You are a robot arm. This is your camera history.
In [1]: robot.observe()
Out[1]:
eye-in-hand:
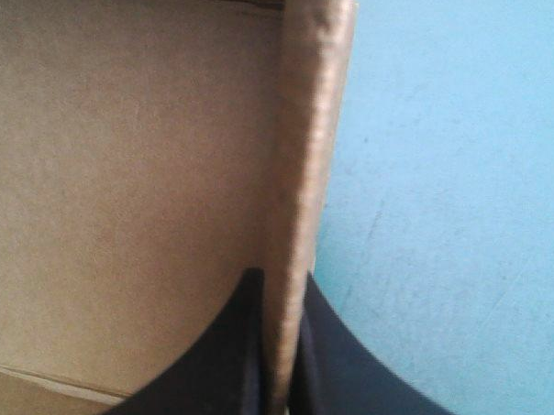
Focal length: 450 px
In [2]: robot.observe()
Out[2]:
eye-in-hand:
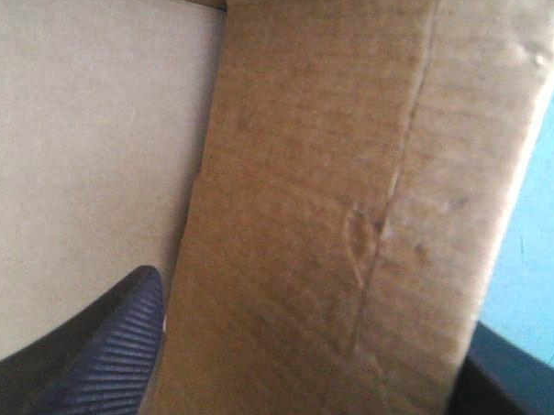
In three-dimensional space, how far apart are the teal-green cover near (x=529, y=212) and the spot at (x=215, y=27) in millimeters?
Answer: 154 millimetres.
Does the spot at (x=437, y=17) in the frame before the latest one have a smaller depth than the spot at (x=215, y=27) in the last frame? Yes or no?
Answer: No.
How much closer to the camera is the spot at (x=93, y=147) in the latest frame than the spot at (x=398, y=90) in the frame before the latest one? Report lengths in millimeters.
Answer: 108 millimetres.
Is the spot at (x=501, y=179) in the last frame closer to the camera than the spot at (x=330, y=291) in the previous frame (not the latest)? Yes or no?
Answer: Yes.
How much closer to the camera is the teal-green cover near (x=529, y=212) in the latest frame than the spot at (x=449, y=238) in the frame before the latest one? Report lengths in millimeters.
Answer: 68 millimetres.
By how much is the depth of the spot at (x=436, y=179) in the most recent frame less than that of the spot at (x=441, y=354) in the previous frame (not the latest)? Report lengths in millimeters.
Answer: 185 millimetres.
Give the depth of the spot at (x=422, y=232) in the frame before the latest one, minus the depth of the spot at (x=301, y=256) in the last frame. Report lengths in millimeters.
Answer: 161 millimetres.
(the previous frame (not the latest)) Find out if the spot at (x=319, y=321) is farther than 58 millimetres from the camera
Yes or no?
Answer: Yes.
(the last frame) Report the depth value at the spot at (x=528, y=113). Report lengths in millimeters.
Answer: 73 millimetres.
